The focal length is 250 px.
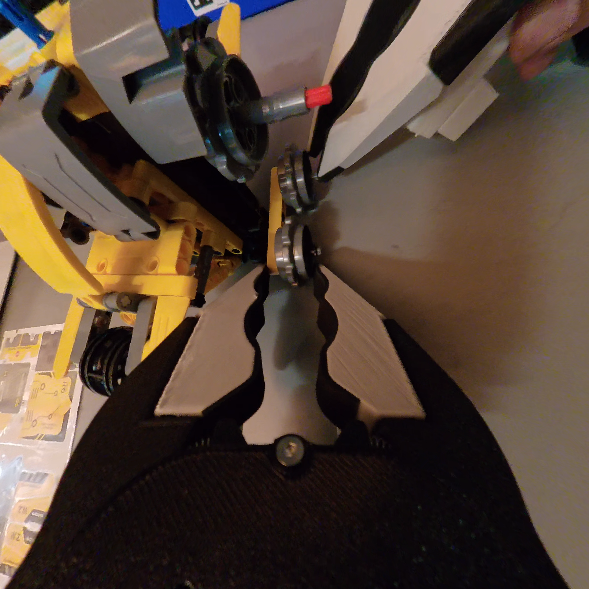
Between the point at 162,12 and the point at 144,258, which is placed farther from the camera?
the point at 162,12

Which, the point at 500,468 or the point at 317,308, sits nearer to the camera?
the point at 500,468

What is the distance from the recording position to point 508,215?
12.9 cm

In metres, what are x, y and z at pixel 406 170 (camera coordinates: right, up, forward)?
(0.070, 0.077, 0.154)

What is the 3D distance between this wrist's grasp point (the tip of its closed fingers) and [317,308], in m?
0.027

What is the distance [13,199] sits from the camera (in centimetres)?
6.8

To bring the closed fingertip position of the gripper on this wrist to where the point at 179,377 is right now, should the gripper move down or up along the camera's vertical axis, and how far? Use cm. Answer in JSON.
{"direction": "down", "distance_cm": 3.9}

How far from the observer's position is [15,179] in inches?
2.56

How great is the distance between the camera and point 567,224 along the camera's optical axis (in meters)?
0.120

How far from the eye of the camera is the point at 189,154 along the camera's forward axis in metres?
0.075

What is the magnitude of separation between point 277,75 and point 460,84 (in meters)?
0.172

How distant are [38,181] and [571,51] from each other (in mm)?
256

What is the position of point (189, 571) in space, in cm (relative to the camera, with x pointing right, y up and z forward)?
(-1.6, -4.2, 3.8)

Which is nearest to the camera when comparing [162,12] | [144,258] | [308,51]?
[144,258]

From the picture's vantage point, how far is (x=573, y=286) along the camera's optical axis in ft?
0.371

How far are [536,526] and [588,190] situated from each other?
152 millimetres

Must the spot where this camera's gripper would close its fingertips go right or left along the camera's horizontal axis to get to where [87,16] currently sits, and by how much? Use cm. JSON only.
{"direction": "left", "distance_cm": 4.4}

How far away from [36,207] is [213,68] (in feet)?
0.206

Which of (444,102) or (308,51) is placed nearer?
(444,102)

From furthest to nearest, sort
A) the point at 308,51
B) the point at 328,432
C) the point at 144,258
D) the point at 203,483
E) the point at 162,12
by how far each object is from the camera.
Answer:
the point at 162,12, the point at 308,51, the point at 328,432, the point at 144,258, the point at 203,483

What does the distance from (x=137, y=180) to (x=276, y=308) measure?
98 mm

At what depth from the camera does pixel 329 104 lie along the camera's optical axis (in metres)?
0.126

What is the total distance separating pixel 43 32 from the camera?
65 mm

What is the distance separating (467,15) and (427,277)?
98 millimetres

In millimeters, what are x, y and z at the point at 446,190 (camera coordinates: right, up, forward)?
(88, 60, 143)

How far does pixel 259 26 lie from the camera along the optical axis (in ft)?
0.781

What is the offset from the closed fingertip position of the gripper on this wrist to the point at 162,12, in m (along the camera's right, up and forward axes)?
(-0.132, 0.268, 0.094)
